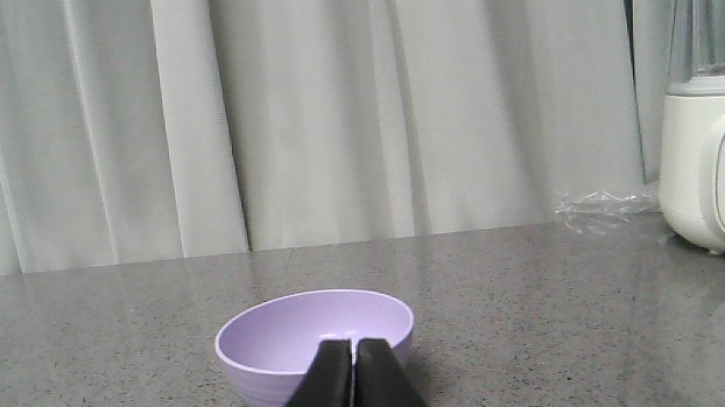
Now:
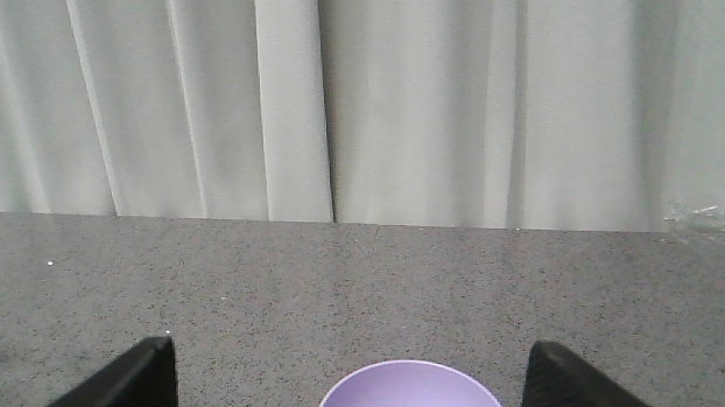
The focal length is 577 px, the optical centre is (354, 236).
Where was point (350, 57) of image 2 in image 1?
[249, 91]
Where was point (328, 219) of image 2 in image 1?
[243, 249]
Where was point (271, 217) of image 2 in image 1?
[185, 254]
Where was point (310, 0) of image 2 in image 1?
[206, 37]
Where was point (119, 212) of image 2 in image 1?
[24, 270]
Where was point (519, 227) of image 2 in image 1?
[427, 234]
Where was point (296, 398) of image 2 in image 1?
[208, 363]
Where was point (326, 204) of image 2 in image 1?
[241, 234]
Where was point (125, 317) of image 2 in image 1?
[23, 338]
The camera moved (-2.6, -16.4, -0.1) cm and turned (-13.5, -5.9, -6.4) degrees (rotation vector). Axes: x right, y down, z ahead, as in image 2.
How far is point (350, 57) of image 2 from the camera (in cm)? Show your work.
Same point in image 1: (249, 91)
Lens distortion: small
Corrected for the turn = (249, 91) rotated by (13.5, 5.9, 6.4) degrees = (329, -71)
Disparity in y = -71 - 57 = -128 px
Pixels from centre = -71 - 236 = -307 px
Depth = (focal length * move down - pixels from centre * move ahead) / disparity = (577 * (-16.4) - (-307) * (-0.1)) / (-128) = (-9462.8 - 30.7) / (-128) = -9493.5 / (-128) = 74.2 cm
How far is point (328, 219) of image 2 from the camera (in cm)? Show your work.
Same point in image 1: (243, 249)
Lens distortion: small
Corrected for the turn = (243, 249) rotated by (13.5, 5.9, 6.4) degrees = (309, 103)
Disparity in y = 103 - 219 = -116 px
Pixels from centre = 103 - 236 = -133 px
Depth = (focal length * move down - pixels from centre * move ahead) / disparity = (577 * (-16.4) - (-133) * (-0.1)) / (-116) = (-9462.8 - 13.3) / (-116) = -9476.1 / (-116) = 81.7 cm
